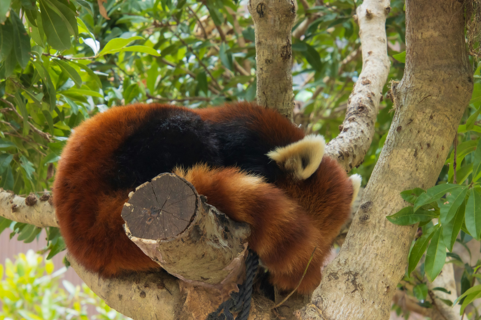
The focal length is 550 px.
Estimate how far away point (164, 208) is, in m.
0.658
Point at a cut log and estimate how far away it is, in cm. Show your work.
Location: (185, 231)
Edge pixels: (131, 192), (240, 273)
Size in the image = sqrt((240 - 131)^2 + (273 - 192)^2) = 136 px
Actual size ≈ 16.6 cm
Distance = focal length * actual size / size in the image = 550 * 16.6 / 136 = 67.1 cm
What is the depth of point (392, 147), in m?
0.781
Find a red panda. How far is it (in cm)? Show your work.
Location: (218, 171)
Edge pixels: (58, 171), (354, 197)
Size in the image = sqrt((354 - 58)^2 + (197 - 171)^2) = 297 px
Actual size ≈ 45.6 cm
Distance = focal length * actual size / size in the image = 550 * 45.6 / 297 = 84.4 cm
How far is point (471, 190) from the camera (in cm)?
72.7
